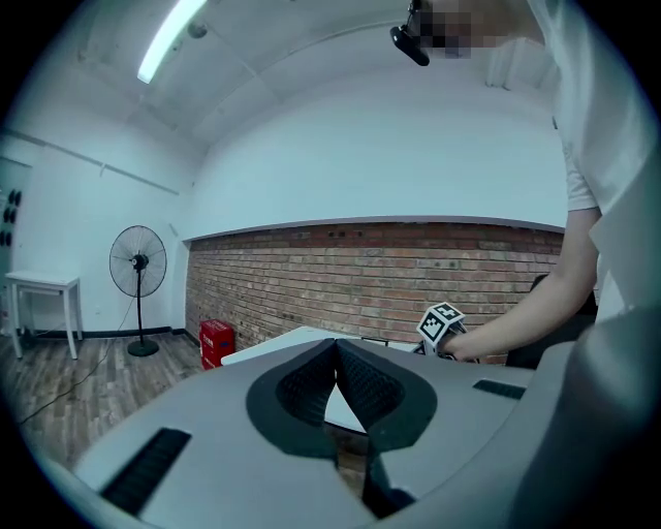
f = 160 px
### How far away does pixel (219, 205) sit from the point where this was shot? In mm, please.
1352 mm

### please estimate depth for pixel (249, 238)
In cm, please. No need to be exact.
130 cm

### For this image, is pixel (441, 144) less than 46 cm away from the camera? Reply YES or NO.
NO

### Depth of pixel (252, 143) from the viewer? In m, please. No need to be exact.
1.32 m

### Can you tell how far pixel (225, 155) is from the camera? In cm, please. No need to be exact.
152 cm

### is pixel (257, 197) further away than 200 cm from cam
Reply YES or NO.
NO

